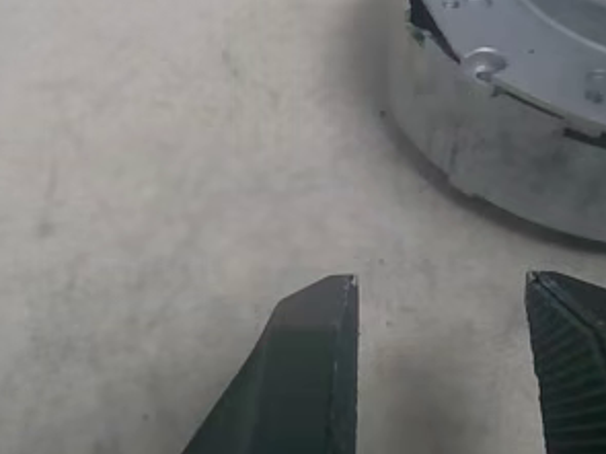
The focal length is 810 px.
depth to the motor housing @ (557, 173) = 11.9 centimetres
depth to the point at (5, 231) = 13.5 centimetres
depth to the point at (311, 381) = 7.2 centimetres
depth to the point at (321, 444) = 6.5 centimetres
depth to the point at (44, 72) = 16.1 centimetres
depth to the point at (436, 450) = 10.9 centimetres
